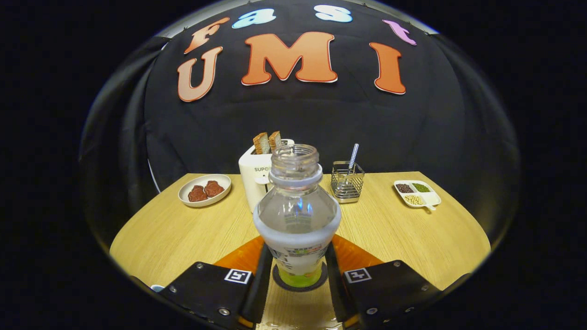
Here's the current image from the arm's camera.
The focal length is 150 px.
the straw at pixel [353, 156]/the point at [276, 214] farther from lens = the straw at pixel [353, 156]
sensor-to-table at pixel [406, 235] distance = 0.22 m
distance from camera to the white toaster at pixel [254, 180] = 0.30 m
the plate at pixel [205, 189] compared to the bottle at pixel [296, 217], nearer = the bottle
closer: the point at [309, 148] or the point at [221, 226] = the point at [309, 148]
